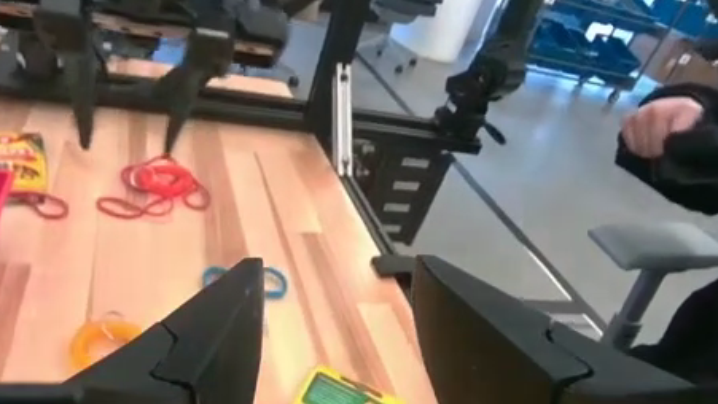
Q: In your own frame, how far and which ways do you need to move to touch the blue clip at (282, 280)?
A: left: 2.5 cm / down: 17.4 cm / forward: 30.1 cm
